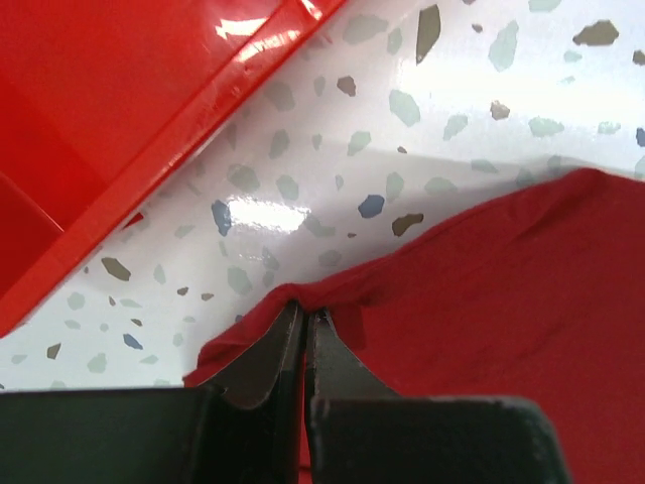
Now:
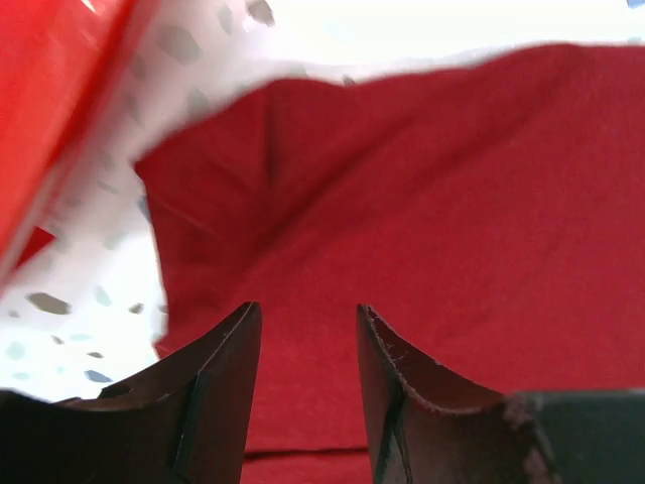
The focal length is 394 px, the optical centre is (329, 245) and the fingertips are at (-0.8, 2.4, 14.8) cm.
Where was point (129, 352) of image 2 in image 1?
[164, 327]
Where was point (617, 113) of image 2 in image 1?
[626, 231]
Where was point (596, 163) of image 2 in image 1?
[601, 267]
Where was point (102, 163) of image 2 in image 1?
[195, 171]
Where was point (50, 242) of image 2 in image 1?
[137, 221]
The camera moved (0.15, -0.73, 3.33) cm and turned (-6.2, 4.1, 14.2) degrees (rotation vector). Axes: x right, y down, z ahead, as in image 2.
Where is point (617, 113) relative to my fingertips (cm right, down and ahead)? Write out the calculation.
Same point in image 1: (626, 231)
Lens distortion: small
With the camera's turn undone = (626, 231) rotated by (6.2, -4.1, -14.2) degrees = (572, 123)
Disparity in x = 572 - 617 = -45 px
Pixels from centre = 572 - 329 = 243 px
Depth = (focal length * move right - pixels from centre * move ahead) / disparity = (394 * 0.15 - 243 * 3.33) / (-45) = (59.1 - 809.19) / (-45) = -750.09 / (-45) = 16.7 cm
Right of the camera: about 12.4 cm
Down from the camera: about -5.7 cm
Offset = (right, down, depth) - fingertips = (12.4, -5.7, 16.7) - (-0.8, 2.4, 14.8) = (13.2, -8.1, 1.9) cm
If I closed now, would that point be between the fingertips? no
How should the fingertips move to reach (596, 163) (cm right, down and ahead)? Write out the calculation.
Same point in image 1: (601, 267)
Lens distortion: small
With the camera's turn undone = (601, 267) rotated by (6.2, -4.1, -14.2) degrees = (556, 163)
Disparity in x = 556 - 596 = -40 px
Pixels from centre = 556 - 329 = 227 px
Depth = (focal length * move right - pixels from centre * move ahead) / disparity = (394 * 0.15 - 227 * 3.33) / (-40) = (59.1 - 755.91) / (-40) = -696.81 / (-40) = 17.4 cm
Right of the camera: about 12.0 cm
Down from the camera: about -3.6 cm
Offset = (right, down, depth) - fingertips = (12.0, -3.6, 17.4) - (-0.8, 2.4, 14.8) = (12.8, -6.0, 2.6) cm
If I closed now, would that point be between the fingertips? no
